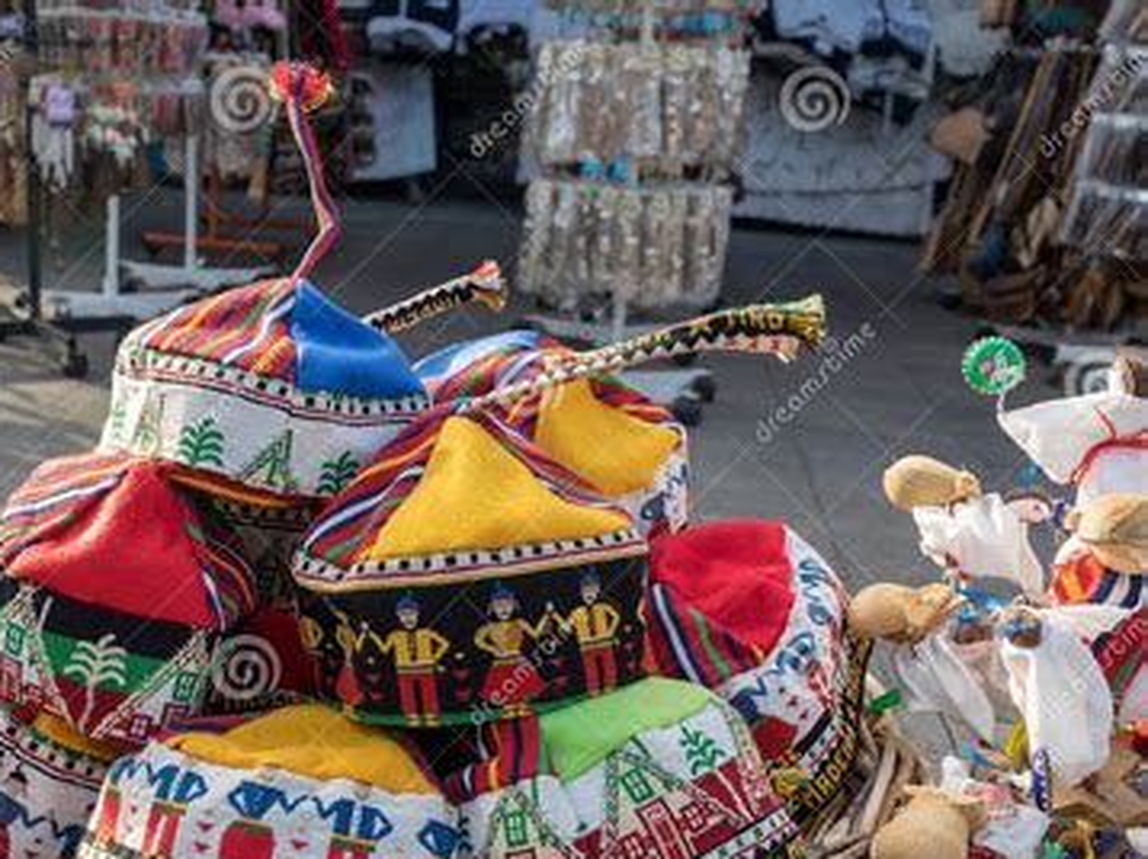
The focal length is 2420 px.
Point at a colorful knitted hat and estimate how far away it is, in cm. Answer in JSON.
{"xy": [267, 370], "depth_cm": 139.6}
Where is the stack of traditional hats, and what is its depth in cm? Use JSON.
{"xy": [367, 652], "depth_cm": 134.1}
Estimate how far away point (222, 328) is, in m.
1.443
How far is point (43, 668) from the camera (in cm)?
137.5
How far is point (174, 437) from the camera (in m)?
1.397
